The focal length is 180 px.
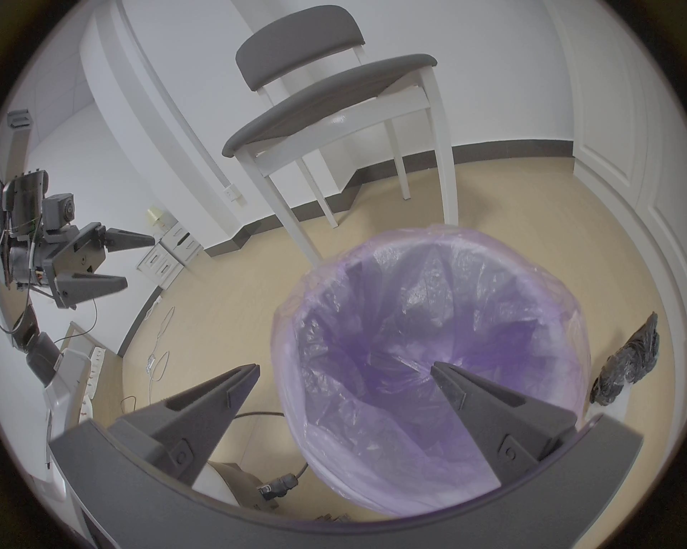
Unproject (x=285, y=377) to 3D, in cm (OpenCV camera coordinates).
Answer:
(-5.0, 8.9, 14.5)

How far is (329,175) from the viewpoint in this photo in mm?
745

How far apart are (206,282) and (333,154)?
1.125m

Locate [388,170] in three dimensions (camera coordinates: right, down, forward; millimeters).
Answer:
(239, -562, 903)

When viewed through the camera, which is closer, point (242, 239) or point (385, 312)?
point (385, 312)

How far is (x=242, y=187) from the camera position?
92.2 cm

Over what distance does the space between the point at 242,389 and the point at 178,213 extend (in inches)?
64.62

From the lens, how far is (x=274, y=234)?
1046mm

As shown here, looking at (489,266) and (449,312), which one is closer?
(489,266)

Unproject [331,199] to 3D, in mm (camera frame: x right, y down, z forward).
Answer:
(-57, -352, 831)

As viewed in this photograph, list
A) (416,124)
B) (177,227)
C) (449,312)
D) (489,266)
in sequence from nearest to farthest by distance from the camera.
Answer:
(489,266), (449,312), (416,124), (177,227)

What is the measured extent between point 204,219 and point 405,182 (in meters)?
1.231

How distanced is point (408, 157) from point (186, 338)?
145.7 centimetres

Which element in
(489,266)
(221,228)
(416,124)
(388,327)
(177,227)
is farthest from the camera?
(177,227)

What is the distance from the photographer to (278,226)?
1.095 metres

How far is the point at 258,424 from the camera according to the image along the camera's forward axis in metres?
0.350

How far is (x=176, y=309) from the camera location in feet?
3.485

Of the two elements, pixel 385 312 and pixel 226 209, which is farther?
pixel 226 209

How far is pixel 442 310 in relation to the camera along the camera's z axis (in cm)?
19.8

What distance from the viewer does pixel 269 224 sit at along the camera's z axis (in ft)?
3.612

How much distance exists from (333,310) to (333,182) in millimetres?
728

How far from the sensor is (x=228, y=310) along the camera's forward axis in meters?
0.734

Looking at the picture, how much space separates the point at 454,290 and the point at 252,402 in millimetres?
523
